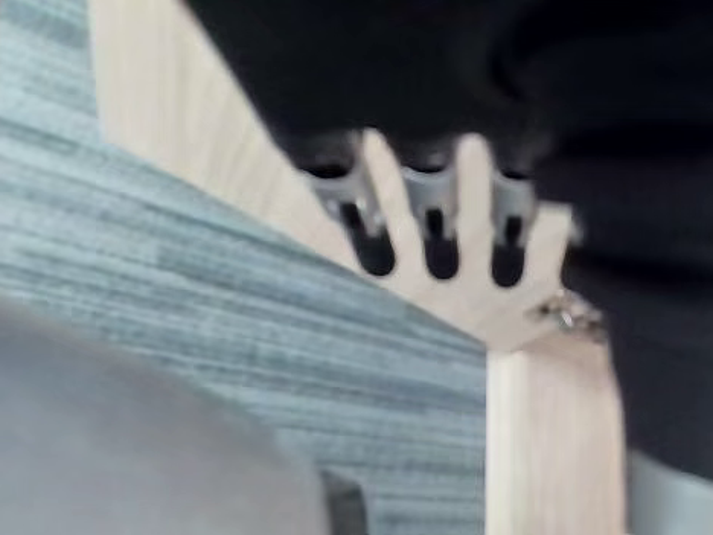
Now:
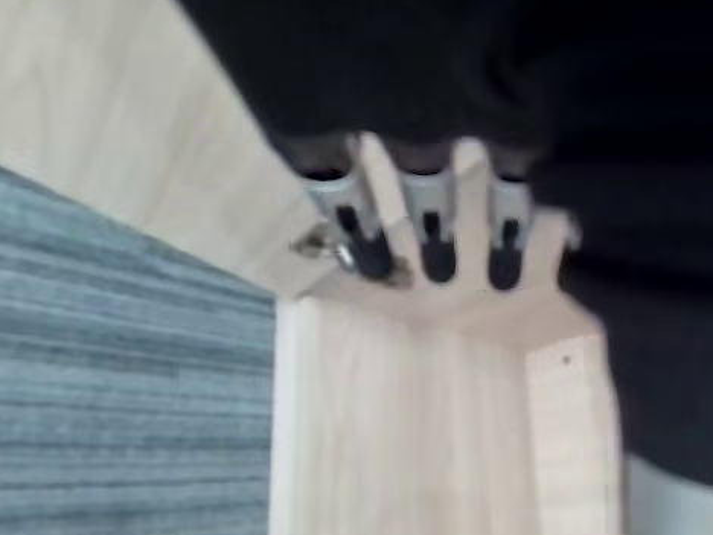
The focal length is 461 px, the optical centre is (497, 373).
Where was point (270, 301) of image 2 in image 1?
[483, 353]
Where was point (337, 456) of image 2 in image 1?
[544, 485]
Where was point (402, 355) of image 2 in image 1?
[589, 400]
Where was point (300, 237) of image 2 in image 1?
[535, 305]
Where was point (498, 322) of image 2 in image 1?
hidden
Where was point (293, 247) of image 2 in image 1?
[525, 313]
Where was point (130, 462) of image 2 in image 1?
[397, 480]
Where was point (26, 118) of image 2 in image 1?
hidden
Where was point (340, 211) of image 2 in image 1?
on the gripper
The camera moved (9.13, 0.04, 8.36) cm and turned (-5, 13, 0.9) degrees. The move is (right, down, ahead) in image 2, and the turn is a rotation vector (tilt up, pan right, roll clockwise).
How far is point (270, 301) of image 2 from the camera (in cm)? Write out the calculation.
Same point in image 1: (483, 353)
Lens distortion: small
Without the rotation = (483, 353) rotated by (5, -13, -0.9) degrees = (374, 312)
Parallax in x = 374 - 270 = 104 px
Pixels from centre = 374 - 497 = -123 px
Depth = (focal length × move right - pixels from centre × move ahead) / parallax = (461 × 9.13 - (-123) × 8.36) / 104 = (4208.93 - (-1028.28)) / 104 = 5237.21 / 104 = 50.4 cm
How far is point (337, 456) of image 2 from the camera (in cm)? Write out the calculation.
Same point in image 1: (544, 485)
Lens distortion: small
Without the rotation = (544, 485) rotated by (5, -13, -0.9) degrees = (440, 443)
Parallax in x = 440 - 337 = 103 px
Pixels from centre = 440 - 497 = -57 px
Depth = (focal length × move right - pixels from centre × move ahead) / parallax = (461 × 9.13 - (-57) × 8.36) / 103 = (4208.93 - (-476.52)) / 103 = 4685.45 / 103 = 45.5 cm
